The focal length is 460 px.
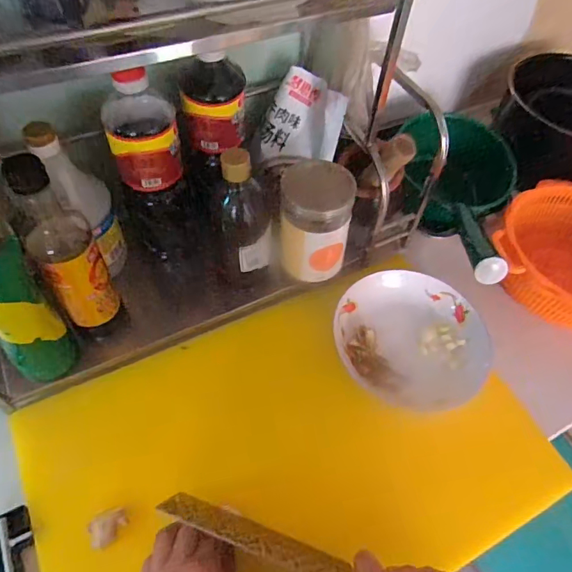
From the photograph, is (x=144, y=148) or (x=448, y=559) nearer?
(x=144, y=148)

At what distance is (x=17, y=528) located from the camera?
0.461m

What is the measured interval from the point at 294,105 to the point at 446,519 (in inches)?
22.31

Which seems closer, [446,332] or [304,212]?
[304,212]

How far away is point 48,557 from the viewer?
17.65 inches

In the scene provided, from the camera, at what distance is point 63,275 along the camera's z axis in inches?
18.07

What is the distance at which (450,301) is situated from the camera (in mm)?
602

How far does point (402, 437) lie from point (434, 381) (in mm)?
102

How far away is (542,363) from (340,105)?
0.487m

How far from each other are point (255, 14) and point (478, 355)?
0.452 meters

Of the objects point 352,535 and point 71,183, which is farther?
point 352,535

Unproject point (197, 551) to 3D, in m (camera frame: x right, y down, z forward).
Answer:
(-0.079, 0.237, 0.407)

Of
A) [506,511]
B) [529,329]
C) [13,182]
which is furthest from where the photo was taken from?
[529,329]

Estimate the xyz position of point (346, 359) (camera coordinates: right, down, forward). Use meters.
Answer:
(0.072, 0.087, 0.543)

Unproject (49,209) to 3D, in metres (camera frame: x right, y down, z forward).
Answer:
(-0.211, -0.068, 0.407)

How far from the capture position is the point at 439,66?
0.848 metres

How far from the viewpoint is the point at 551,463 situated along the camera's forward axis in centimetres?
52.3

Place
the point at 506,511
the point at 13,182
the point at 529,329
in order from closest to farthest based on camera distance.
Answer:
the point at 13,182
the point at 506,511
the point at 529,329

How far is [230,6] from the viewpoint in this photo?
0.365 metres

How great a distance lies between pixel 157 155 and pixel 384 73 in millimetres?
256

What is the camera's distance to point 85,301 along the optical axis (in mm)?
490

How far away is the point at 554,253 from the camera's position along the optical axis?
71.8 centimetres

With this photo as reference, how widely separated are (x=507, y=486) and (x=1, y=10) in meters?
0.673
